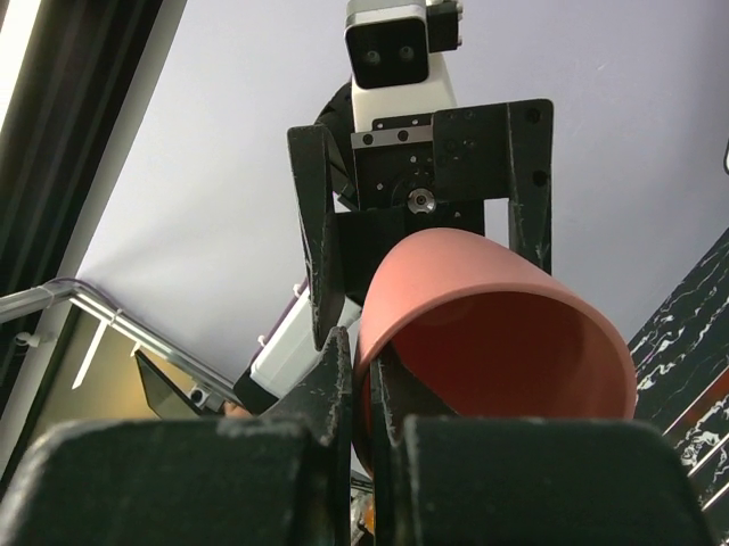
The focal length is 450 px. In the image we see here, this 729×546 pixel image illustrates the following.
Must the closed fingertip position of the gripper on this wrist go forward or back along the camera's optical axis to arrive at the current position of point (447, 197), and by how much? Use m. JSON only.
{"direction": "forward", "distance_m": 0.101}

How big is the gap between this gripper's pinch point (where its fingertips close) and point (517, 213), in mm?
108

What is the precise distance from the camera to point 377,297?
0.143 meters

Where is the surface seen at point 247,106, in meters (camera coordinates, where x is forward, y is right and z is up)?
(0.775, -0.212, 0.300)

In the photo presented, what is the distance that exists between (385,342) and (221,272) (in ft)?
2.648

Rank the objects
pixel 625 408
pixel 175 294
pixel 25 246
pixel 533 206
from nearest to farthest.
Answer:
pixel 625 408 → pixel 533 206 → pixel 175 294 → pixel 25 246

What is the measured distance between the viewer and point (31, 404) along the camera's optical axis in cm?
286.0

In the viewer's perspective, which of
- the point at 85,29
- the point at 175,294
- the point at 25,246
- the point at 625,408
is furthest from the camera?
the point at 25,246

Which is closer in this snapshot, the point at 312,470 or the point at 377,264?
the point at 312,470

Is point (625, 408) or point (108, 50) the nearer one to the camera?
point (625, 408)

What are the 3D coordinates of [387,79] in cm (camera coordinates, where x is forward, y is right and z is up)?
(25.1, 1.1, 11.2)

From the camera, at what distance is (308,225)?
0.228 meters

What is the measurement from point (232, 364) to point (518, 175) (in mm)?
813

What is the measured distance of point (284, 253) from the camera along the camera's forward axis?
83.3 cm

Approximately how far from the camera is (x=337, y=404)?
83 millimetres

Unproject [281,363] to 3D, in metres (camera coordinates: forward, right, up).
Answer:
(0.468, -0.091, -0.090)

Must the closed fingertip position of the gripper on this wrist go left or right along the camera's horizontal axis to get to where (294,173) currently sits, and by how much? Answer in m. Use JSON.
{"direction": "left", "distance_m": 0.038}

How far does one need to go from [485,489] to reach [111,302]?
1039 millimetres

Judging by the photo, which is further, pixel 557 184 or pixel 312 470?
pixel 557 184

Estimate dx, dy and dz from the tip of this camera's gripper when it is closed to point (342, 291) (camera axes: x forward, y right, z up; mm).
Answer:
(91, -13, 12)

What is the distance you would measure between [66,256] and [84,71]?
1109 mm

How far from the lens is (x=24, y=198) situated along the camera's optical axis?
82.32 inches

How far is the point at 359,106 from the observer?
0.259 metres

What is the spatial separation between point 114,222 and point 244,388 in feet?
1.918

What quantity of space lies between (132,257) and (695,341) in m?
0.960

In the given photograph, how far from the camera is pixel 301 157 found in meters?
0.239

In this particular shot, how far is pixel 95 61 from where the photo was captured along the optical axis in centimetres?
200.9
